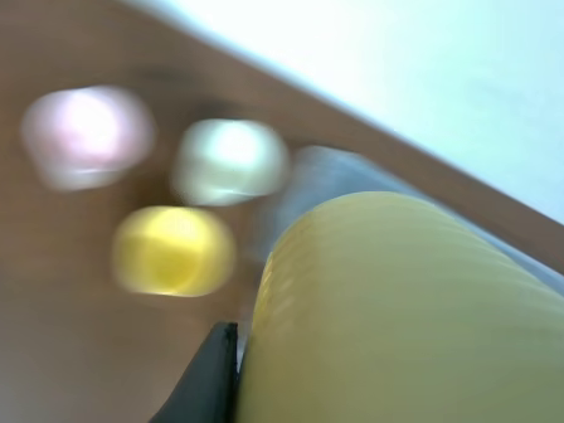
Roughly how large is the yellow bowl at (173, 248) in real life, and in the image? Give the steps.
Actual size ≈ 13.2 cm
Edge pixels: (113, 246), (231, 255)
Size in pixels = √((231 - 113)² + (255 - 246)²) = 118 px
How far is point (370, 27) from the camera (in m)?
0.47
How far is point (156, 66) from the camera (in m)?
0.52
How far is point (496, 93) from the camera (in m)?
0.52
